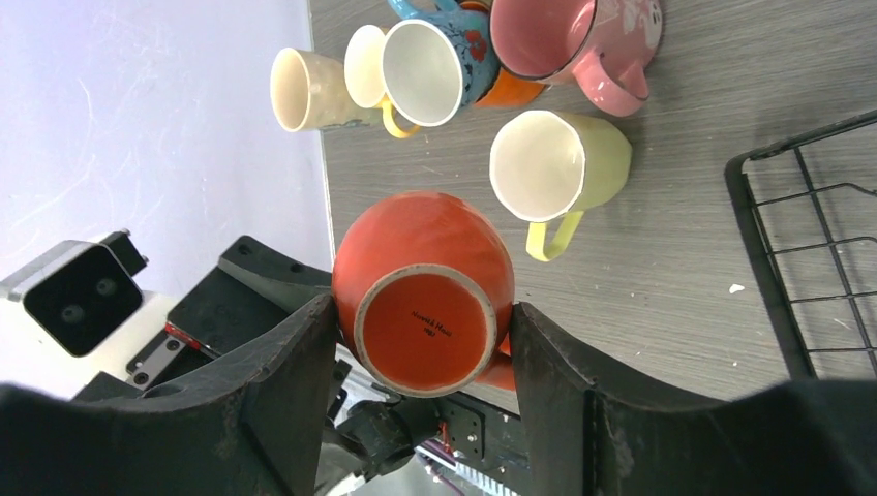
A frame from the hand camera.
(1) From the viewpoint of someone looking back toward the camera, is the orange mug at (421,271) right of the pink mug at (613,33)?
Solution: yes
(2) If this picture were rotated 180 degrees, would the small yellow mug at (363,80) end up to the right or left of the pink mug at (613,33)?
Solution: right
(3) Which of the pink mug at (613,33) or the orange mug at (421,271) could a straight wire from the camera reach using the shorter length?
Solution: the orange mug
